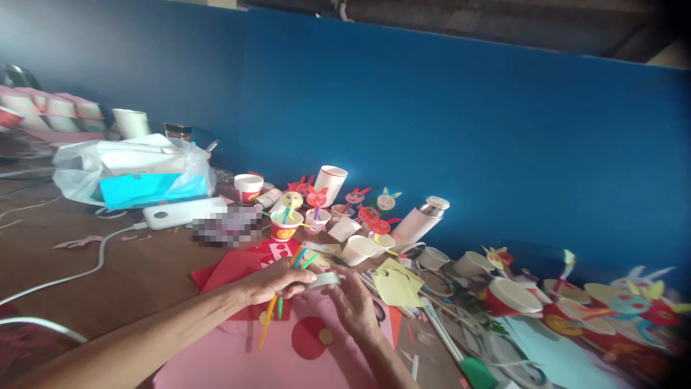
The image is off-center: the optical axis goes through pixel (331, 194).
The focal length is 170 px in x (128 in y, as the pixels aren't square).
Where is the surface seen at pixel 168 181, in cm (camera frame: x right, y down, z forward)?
(-38.6, -4.0, 40.1)

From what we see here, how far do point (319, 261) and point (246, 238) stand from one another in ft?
0.650

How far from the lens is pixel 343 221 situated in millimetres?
465

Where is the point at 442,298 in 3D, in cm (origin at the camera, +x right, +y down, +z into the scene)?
(25.8, 32.1, 39.1)

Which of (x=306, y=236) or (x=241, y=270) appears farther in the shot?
(x=306, y=236)

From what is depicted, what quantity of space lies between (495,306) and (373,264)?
0.266 meters

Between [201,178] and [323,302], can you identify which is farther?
[201,178]

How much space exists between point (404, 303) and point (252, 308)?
0.287 metres

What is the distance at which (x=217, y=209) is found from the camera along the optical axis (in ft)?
1.681

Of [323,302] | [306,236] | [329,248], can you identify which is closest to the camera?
[323,302]

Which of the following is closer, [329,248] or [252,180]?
[329,248]

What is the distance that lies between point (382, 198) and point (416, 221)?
118mm

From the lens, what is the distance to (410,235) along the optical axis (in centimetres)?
42.4

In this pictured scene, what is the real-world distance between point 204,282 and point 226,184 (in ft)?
1.334

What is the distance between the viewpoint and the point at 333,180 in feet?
1.456

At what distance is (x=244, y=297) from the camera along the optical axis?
0.222 m

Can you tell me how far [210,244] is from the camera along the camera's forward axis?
388 millimetres

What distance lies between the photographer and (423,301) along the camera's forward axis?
14.09 inches

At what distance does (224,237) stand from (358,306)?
34.1 cm

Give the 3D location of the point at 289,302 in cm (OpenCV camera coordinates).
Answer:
(-7.4, 25.4, 29.7)

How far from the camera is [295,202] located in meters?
0.408

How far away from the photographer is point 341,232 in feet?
1.474

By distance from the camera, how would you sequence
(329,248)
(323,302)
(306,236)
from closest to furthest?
(323,302) → (329,248) → (306,236)
